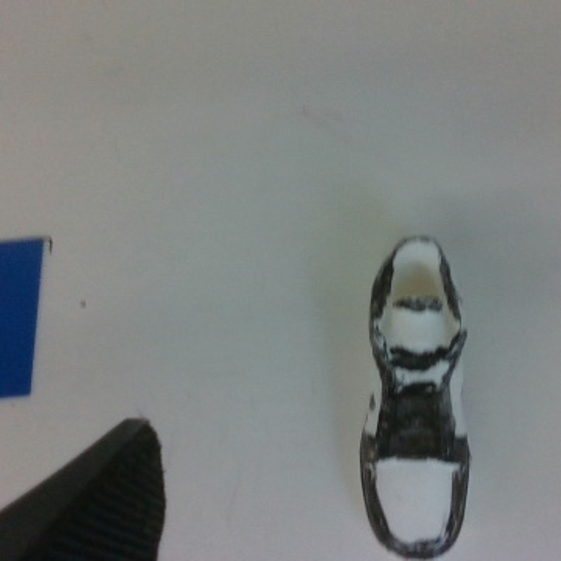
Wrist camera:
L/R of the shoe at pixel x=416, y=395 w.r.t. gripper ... Right
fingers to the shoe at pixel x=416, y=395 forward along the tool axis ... 184 mm
